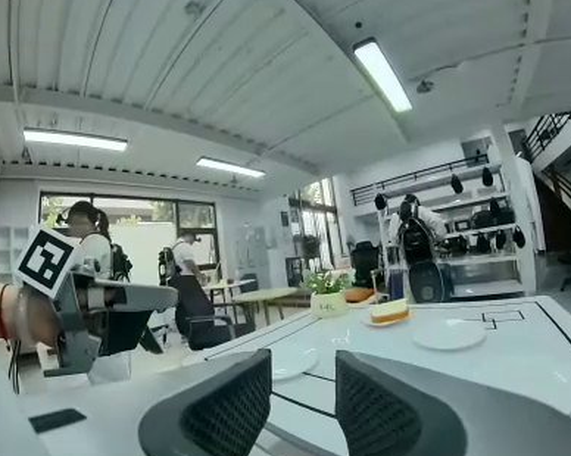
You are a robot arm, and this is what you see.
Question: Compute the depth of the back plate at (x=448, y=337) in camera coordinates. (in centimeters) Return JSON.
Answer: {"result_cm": 34.4}

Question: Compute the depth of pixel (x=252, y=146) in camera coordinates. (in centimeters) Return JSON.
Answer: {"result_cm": 340.4}

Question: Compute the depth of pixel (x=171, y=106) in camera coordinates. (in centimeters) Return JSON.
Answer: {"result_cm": 229.5}

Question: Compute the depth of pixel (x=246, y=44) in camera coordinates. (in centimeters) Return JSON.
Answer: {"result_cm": 167.1}

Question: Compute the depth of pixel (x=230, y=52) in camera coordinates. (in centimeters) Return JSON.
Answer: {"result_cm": 172.5}

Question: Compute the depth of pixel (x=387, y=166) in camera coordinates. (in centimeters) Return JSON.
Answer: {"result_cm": 729.5}

